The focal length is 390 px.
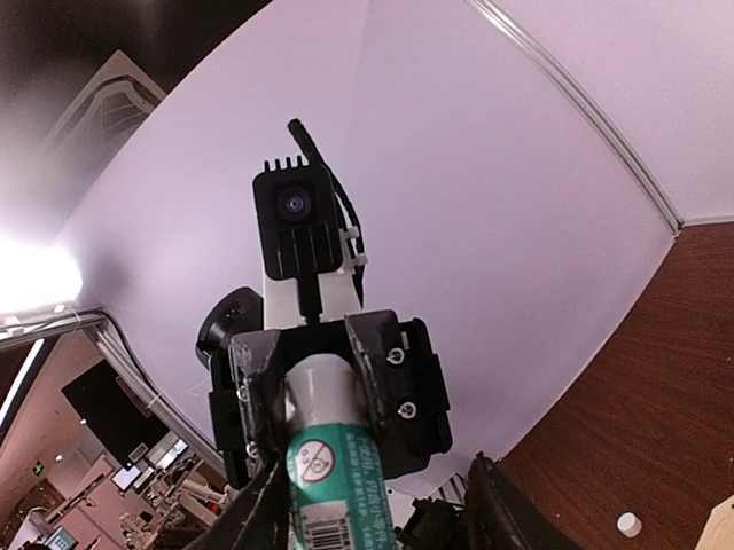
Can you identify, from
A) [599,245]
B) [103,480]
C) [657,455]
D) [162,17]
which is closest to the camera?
[657,455]

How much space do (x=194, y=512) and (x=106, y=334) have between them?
81.6 centimetres

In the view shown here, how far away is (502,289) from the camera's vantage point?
2.223 ft

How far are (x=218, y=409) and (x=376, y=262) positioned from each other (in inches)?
20.33

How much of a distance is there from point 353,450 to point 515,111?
751 millimetres

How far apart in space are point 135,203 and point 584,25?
2.903 ft

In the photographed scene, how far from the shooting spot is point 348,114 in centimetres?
65.5

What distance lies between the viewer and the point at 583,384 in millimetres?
603

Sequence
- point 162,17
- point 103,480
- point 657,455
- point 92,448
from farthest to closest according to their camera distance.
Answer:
point 92,448 → point 103,480 → point 162,17 → point 657,455

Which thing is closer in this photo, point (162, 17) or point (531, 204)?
point (531, 204)

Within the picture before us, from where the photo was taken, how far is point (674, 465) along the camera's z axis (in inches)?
12.93

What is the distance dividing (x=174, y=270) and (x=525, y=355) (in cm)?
66.1

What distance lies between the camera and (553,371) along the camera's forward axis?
684 millimetres

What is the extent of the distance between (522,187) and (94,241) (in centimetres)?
82.7

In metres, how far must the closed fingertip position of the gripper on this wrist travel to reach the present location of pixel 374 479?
0.018

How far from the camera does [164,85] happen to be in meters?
1.846

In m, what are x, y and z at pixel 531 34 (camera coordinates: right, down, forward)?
(0.329, -0.492, 0.656)

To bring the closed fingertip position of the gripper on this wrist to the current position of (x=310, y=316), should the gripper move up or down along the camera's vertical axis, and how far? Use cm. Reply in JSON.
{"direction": "up", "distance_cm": 3.5}

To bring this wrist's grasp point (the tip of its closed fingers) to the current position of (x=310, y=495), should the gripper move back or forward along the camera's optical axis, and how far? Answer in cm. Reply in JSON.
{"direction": "back", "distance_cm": 1.9}

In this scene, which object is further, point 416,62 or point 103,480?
point 103,480

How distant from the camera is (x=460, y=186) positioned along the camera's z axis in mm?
671

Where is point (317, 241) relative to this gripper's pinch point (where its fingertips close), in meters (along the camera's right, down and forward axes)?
(-0.026, -0.068, 0.081)

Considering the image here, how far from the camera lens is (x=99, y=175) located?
62.1 centimetres

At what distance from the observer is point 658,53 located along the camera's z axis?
1.451 ft

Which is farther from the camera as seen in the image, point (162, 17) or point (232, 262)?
point (162, 17)

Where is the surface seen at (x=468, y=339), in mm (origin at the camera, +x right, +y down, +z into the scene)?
(171, 120, 673)

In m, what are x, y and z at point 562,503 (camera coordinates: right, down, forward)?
(0.266, 0.323, 0.433)
